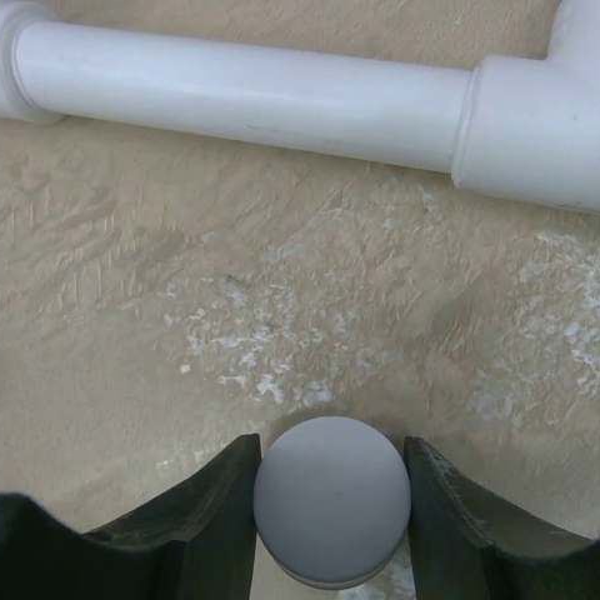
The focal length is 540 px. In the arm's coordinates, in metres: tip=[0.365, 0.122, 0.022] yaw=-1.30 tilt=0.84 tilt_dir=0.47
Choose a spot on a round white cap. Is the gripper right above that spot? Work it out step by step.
Round white cap: pixel (334, 500)
Spot straight below the gripper: (334, 440)
Error right in the image ≈ 0.003 m
Error up in the image ≈ -0.011 m
Image right, in the arm's axes = (cos(yaw), sin(yaw)) = (cos(-1.30), sin(-1.30)) = (0.267, -0.964)
Image up, in the arm's axes = (-sin(yaw), cos(yaw)) = (0.964, 0.267)
Move = error right · image right + error up · image up = 0.003 · (0.267, -0.964) + (-0.011) · (0.964, 0.267) = (-0.010, -0.006) m
Goal = tip + move = (0.365, 0.122) + (-0.010, -0.006) = (0.355, 0.116) m
Distance to move = √((-0.010)² + (-0.006)²) = 0.012 m
Lined up (within 0.02 m)? 0.012 < 0.02, so yes
